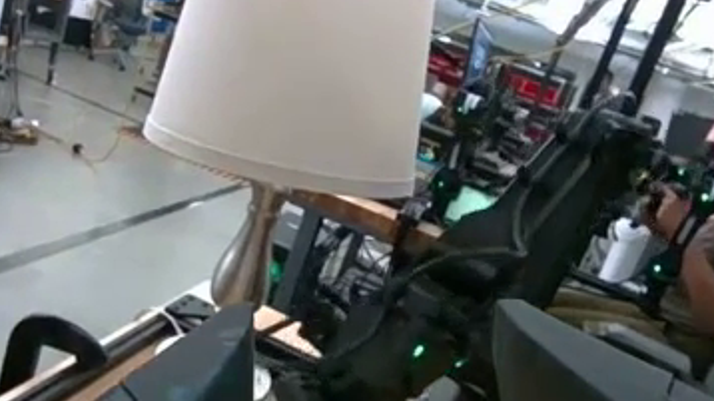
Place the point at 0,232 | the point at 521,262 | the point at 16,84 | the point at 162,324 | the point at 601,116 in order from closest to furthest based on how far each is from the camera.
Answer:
1. the point at 521,262
2. the point at 601,116
3. the point at 162,324
4. the point at 0,232
5. the point at 16,84

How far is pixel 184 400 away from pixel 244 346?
1.9cm

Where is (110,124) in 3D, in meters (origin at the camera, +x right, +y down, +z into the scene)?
(-1.949, -0.597, 5.011)

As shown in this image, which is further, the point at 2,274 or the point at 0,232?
the point at 0,232

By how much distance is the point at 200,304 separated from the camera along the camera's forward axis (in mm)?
803

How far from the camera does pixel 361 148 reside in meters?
0.523

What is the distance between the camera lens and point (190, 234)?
3.488 metres

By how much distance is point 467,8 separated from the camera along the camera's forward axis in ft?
16.669

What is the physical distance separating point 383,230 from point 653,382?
168.6 centimetres

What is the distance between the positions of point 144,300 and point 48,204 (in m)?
0.985

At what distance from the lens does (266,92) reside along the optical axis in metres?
0.498

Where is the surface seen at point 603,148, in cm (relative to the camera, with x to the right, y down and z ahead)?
(22.3, -4.7, 60.4)

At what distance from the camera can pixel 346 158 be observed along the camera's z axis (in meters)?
0.516

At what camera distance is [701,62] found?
462.9 cm

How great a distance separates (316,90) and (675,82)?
4839mm

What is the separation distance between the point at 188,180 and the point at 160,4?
6.377 feet

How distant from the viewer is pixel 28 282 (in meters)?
2.438

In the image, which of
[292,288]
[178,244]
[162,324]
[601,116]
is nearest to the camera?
[601,116]

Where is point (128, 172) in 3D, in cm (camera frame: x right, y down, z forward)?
(-147.0, -17.8, 407.4)

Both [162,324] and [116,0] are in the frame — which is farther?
[116,0]

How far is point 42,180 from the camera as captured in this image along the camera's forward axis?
348.6 centimetres

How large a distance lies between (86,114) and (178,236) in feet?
7.106

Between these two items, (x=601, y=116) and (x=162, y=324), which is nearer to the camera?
(x=601, y=116)
